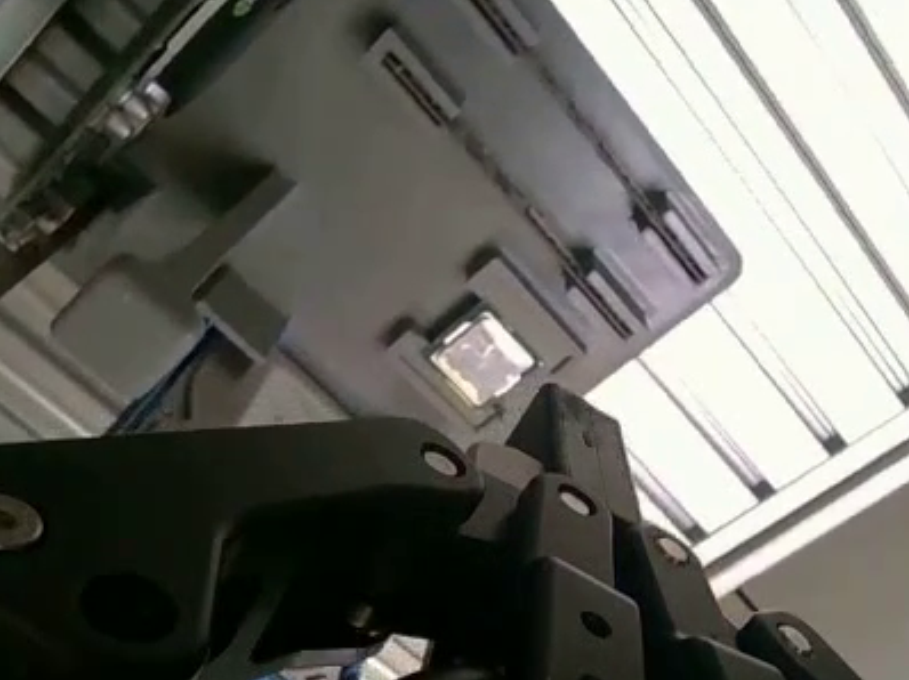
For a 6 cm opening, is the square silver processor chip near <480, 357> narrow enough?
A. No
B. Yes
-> B
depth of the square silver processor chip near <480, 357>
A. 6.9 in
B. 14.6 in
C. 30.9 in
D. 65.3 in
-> B
